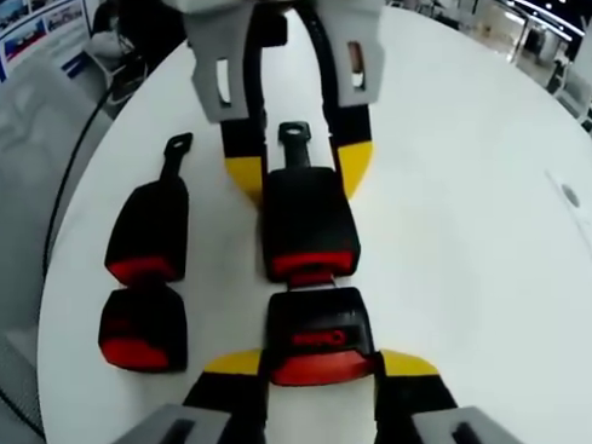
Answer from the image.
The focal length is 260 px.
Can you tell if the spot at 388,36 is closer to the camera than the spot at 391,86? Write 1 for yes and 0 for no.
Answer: 0
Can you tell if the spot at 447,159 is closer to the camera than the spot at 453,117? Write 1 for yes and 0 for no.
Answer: 1
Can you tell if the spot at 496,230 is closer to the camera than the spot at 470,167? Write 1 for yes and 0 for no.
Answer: 1
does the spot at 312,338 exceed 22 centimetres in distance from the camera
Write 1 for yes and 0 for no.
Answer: 0
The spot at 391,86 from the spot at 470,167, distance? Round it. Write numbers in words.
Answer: sixteen centimetres
